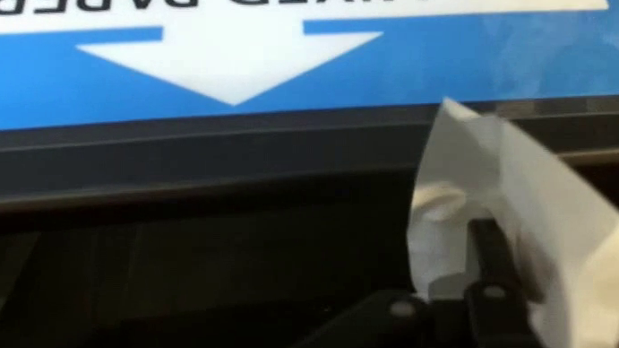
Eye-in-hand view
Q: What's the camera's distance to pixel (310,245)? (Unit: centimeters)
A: 60.8
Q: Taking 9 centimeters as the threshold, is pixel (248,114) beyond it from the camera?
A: yes
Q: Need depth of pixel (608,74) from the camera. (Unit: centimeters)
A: 21.2
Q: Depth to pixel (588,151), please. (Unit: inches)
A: 7.8
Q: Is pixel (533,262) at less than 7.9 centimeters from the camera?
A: no
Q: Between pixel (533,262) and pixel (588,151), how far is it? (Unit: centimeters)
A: 8.2
